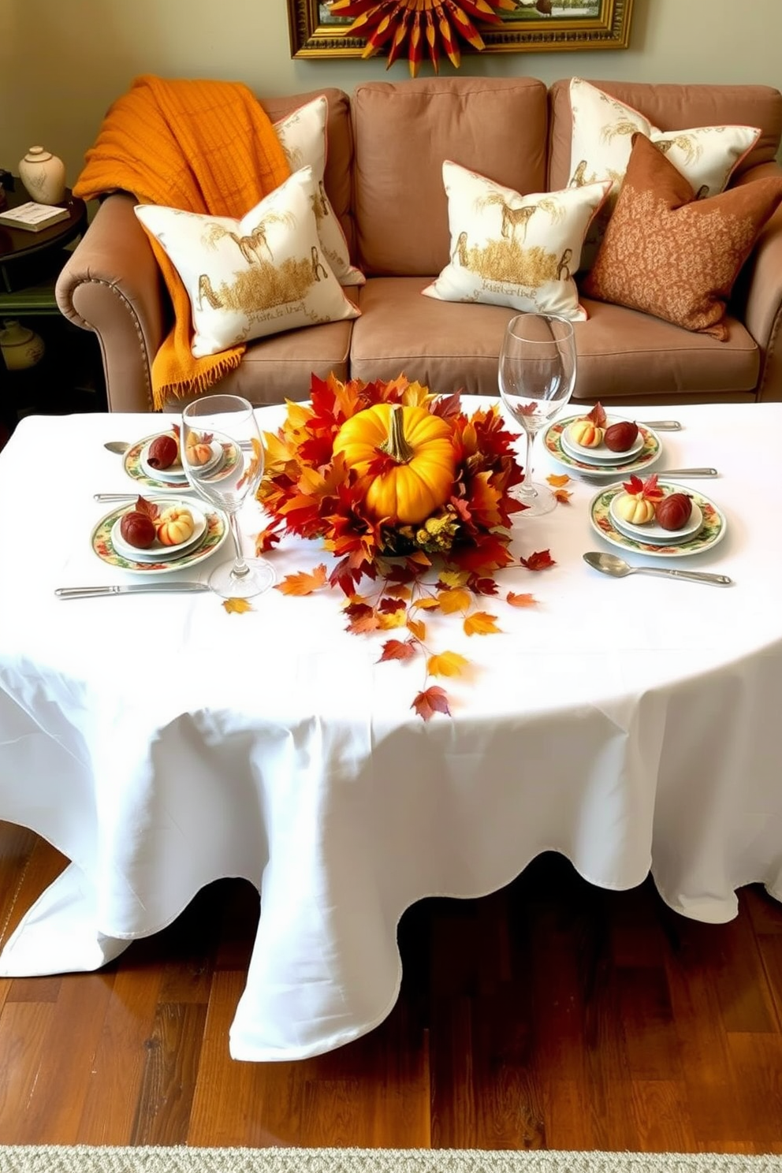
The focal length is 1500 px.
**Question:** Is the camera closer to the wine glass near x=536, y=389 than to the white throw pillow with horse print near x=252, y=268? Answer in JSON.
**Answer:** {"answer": true}

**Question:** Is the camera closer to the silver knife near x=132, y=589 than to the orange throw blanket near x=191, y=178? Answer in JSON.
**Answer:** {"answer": true}

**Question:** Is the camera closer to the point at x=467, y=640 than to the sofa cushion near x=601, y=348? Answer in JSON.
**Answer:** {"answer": true}

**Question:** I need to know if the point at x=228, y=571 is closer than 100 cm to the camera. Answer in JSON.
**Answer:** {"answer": false}

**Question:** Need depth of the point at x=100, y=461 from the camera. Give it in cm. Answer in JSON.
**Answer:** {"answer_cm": 190.9}

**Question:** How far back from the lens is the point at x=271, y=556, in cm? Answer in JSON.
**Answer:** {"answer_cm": 176.2}

